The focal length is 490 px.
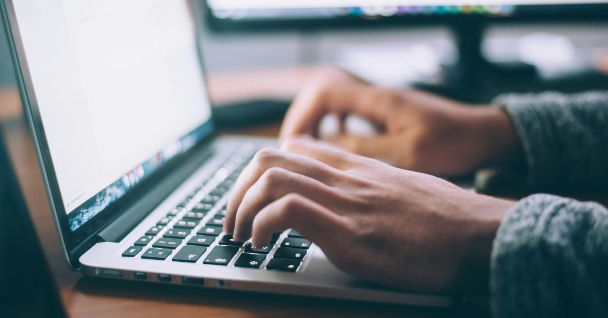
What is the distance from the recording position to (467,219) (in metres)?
0.34

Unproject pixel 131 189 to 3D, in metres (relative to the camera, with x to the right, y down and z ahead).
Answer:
(-0.16, 0.03, 0.45)

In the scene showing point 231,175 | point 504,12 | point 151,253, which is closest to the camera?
point 151,253

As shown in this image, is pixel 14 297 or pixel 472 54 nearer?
pixel 14 297

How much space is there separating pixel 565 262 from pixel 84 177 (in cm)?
35

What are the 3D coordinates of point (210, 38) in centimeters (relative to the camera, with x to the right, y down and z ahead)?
(-23, -30, 121)

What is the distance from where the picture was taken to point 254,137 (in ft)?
2.35

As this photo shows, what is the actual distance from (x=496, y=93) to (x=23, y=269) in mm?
671

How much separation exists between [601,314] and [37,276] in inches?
15.2

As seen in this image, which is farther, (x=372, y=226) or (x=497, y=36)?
(x=497, y=36)

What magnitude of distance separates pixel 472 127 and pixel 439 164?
62 millimetres

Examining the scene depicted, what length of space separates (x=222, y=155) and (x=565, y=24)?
59 centimetres

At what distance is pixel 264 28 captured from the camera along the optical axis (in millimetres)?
802

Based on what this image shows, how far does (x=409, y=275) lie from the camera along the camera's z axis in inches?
12.5

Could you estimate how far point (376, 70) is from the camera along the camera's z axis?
90cm

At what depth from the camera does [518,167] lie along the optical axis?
550mm

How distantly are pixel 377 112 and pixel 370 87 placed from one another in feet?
0.15

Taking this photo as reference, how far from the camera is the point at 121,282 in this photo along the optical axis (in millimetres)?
364

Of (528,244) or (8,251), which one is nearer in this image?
(528,244)

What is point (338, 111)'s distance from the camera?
2.03ft

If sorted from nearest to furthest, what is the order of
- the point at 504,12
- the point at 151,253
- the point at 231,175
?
1. the point at 151,253
2. the point at 231,175
3. the point at 504,12

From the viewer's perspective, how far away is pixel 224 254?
363mm

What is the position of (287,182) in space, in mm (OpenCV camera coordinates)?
(-12, 17, 347)
